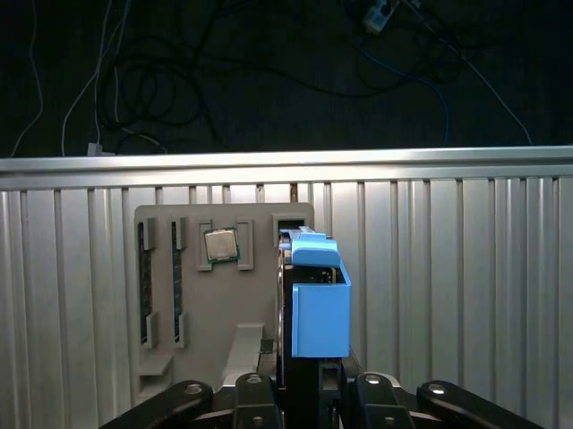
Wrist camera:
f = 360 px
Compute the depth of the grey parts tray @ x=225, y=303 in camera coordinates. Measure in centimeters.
41.2 cm
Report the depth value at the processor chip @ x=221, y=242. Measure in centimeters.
39.9 cm
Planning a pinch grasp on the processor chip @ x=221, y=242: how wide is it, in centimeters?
3.4 cm
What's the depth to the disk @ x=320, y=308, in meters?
0.113 m
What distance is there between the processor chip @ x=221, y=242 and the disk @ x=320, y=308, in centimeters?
29.8 cm
